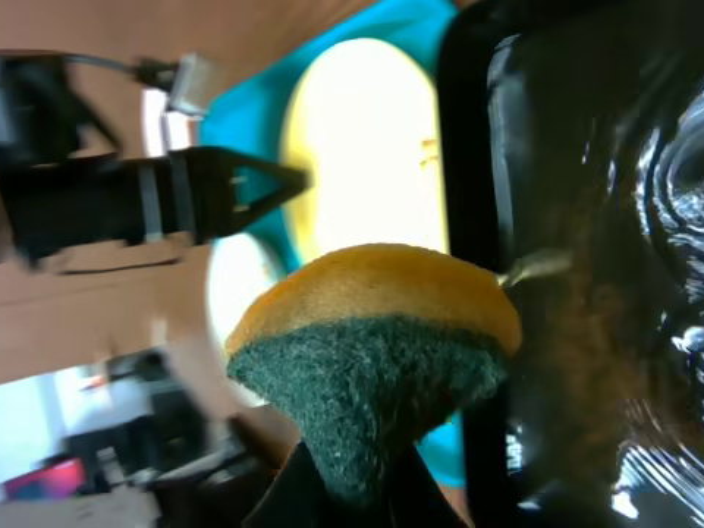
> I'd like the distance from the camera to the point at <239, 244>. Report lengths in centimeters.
About 51.7 cm.
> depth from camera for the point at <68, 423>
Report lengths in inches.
About 89.3 in.
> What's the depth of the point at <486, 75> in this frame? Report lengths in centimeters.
About 23.7 cm.
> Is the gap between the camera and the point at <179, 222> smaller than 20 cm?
No.
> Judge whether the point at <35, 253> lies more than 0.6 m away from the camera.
No.
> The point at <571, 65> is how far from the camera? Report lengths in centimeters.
About 20.9 cm.
